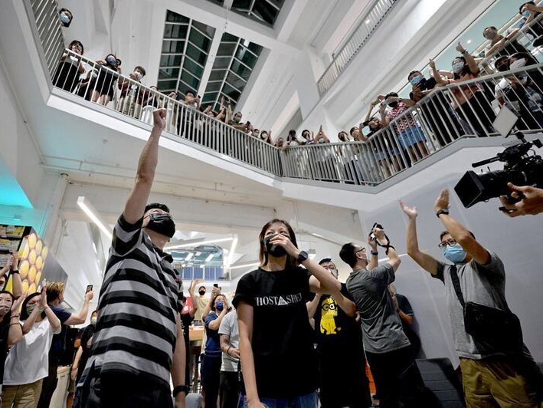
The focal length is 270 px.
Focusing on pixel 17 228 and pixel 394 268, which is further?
pixel 17 228

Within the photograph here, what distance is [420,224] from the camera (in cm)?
438

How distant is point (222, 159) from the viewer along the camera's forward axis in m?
6.31

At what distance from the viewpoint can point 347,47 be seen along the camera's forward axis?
34.1 ft

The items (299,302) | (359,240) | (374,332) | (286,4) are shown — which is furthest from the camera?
(286,4)

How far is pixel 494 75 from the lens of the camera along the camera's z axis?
13.5ft

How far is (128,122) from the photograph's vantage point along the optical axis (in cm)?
522

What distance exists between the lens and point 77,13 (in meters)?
6.60

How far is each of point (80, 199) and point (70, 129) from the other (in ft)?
4.48

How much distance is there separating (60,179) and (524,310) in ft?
27.5

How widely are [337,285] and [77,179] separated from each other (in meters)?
7.17

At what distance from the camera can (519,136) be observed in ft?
6.82

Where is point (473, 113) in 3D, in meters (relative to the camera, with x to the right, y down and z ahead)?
(3.09, -1.38, 4.31)

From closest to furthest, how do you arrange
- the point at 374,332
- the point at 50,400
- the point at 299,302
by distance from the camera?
the point at 299,302 → the point at 374,332 → the point at 50,400

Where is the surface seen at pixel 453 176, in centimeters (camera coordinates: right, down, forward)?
(269, -42, 414)

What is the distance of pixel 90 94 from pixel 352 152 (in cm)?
560

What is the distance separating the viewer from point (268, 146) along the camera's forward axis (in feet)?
25.1

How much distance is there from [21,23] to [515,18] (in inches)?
400

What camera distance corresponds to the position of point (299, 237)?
7780 mm

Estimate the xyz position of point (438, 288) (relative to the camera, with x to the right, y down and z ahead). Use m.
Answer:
(2.40, 1.22, 4.02)

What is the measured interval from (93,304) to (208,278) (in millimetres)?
7042

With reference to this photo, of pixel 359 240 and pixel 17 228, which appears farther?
pixel 359 240

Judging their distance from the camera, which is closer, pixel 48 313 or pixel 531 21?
pixel 48 313
